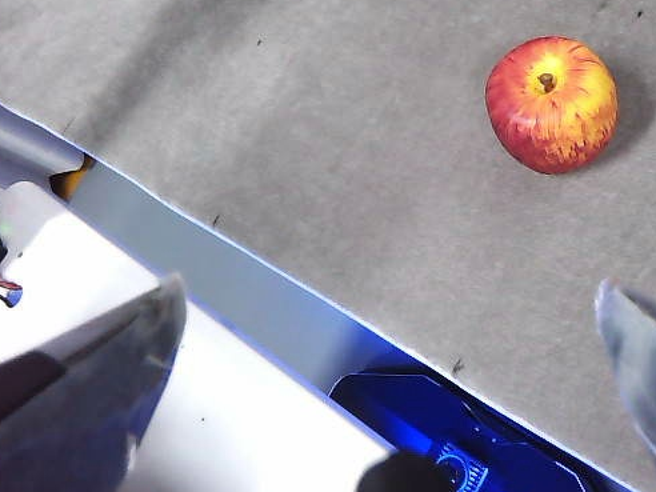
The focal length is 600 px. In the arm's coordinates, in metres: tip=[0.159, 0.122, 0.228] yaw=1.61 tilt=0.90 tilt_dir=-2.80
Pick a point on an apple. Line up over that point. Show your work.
Apple: at (552, 103)
Going straight down, the gripper lands at: (539, 410)
Gap right in the image ≈ 0.032 m
Gap up in the image ≈ 0.141 m
Image right, in the arm's axes = (cos(yaw), sin(yaw)) = (cos(1.61), sin(1.61)) = (-0.039, 0.999)
Image up, in the arm's axes = (-sin(yaw), cos(yaw)) = (-0.999, -0.039)
Move = gap right * image right + gap up * image up = 0.032 * (-0.039, 0.999) + 0.141 * (-0.999, -0.039) = (-0.142, 0.026) m
Goal = tip + move = (0.159, 0.122) + (-0.142, 0.026) = (0.017, 0.148) m
Distance to move = sqrt((-0.142)^2 + 0.026^2) = 0.144 m
Lined up to begin with (within 0.02 m)? 0.144 >= 0.02, so no
